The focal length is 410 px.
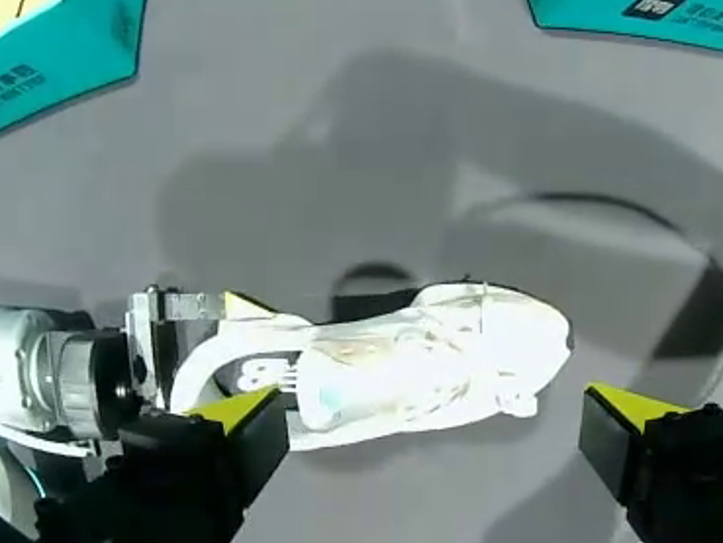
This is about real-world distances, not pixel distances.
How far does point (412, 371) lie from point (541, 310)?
0.11 metres

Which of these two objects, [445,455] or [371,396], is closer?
[371,396]

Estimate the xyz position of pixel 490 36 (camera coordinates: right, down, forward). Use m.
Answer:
(0.115, -0.222, 0.332)

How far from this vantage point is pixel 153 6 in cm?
33.0

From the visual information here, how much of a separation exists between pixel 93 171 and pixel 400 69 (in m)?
0.31

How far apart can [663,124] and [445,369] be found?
1.153 feet

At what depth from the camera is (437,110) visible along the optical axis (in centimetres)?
33.4

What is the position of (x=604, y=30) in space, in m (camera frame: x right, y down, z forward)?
(0.244, -0.252, 0.324)

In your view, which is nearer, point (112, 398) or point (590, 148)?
point (112, 398)

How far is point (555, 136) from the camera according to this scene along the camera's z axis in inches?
13.18

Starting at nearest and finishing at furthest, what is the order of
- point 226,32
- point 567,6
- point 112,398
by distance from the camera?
point 112,398
point 567,6
point 226,32

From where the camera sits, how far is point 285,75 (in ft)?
1.09

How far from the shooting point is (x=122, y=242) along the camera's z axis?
0.34 m

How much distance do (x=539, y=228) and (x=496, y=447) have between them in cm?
20.4

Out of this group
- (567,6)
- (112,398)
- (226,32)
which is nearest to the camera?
(112,398)

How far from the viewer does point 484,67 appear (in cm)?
33.3

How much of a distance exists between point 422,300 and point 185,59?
1.014 ft

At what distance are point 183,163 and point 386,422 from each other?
267mm

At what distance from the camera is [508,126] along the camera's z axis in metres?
0.33

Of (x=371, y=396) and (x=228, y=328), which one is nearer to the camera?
(x=371, y=396)

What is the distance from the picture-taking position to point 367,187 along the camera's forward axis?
13.19 inches

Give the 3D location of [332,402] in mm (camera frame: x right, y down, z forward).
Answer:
(-19, 77, 238)

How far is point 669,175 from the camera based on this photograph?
0.34 metres
